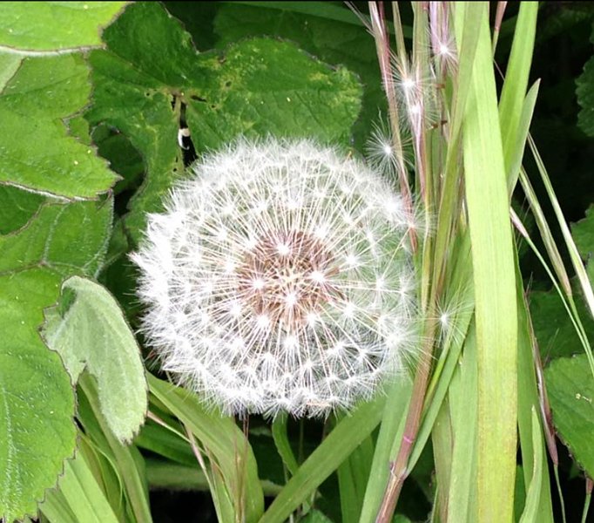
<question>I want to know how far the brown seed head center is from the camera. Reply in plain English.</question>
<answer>It's 0.219 metres away.</answer>
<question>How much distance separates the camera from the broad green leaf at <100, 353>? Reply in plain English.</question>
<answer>Roughly 0.218 metres from the viewpoint.</answer>
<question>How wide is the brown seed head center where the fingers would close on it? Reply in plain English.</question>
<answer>About 0.016 metres, judging by the image.</answer>
